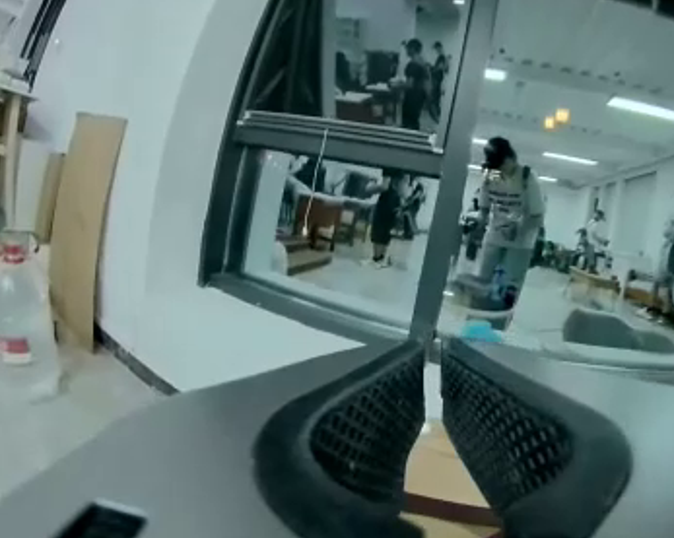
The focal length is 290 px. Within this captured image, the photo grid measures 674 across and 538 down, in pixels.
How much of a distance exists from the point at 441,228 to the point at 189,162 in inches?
37.46

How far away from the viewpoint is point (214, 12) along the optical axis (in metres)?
0.842

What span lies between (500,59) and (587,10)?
4.547 feet

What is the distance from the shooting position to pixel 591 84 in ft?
7.000

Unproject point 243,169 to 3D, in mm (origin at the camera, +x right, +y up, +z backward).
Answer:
(-434, 423, -1307)

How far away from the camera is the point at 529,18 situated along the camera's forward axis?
5.469 ft

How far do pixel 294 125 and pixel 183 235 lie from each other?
0.614 metres

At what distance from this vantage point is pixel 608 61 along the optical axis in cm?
168.3

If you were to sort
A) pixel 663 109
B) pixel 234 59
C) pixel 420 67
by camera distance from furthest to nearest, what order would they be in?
pixel 663 109 → pixel 234 59 → pixel 420 67

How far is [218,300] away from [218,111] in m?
0.750

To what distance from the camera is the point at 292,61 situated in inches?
46.56

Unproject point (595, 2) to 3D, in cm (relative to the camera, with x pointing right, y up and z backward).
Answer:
(196.9, 212.7, -109.3)

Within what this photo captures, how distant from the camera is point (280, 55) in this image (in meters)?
1.141

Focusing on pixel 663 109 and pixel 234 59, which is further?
pixel 663 109

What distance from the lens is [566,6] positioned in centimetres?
130.5

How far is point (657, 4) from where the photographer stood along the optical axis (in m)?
0.436

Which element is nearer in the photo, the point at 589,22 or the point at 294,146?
the point at 294,146

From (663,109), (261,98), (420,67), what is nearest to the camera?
(420,67)

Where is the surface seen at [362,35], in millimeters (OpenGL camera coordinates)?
(42, 913, -944)

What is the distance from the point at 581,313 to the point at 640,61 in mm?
2885

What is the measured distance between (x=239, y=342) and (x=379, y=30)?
4.175 feet

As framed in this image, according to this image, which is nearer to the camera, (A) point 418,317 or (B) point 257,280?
(A) point 418,317

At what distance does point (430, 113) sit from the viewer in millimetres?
870
